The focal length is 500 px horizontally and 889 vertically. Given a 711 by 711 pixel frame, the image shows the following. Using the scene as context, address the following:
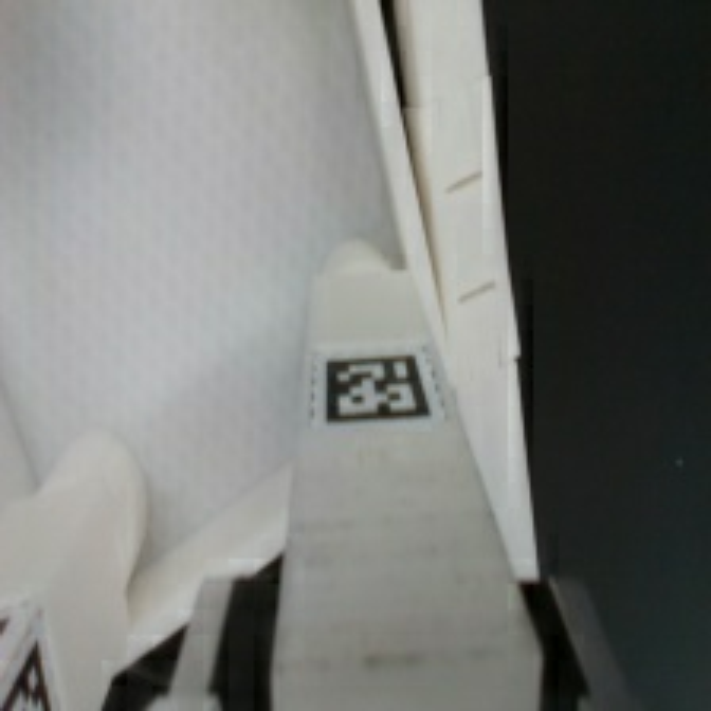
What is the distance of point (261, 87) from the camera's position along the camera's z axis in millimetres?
168

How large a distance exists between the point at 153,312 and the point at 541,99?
14.3 cm

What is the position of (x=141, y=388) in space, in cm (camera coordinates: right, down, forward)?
(-7.9, 0.8, 18.1)

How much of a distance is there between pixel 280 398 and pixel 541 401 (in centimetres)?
9.9

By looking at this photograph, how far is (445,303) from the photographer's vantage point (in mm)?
156

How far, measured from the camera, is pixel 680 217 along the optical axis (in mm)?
186

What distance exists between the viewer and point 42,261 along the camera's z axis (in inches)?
6.78

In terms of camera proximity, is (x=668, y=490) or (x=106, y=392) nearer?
(x=106, y=392)

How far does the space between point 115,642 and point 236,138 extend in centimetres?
9.9

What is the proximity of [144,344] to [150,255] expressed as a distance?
0.060 feet

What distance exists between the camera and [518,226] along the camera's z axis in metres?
0.183

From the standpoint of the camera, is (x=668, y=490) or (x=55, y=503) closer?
(x=55, y=503)

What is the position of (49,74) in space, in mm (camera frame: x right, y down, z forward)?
(-101, -50, 163)

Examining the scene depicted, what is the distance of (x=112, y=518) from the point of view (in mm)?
162

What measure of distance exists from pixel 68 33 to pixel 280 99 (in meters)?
0.068

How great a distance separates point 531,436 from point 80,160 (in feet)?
0.562

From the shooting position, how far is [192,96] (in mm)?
167

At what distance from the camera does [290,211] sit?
0.175 meters

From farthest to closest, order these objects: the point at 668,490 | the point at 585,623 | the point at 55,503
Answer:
the point at 668,490, the point at 55,503, the point at 585,623

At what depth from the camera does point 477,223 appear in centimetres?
15.3

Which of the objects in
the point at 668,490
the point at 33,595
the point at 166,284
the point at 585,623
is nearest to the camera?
the point at 585,623

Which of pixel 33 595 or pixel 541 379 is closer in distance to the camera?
pixel 33 595

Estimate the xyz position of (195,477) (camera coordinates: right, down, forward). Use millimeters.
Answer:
(-62, 27, 188)
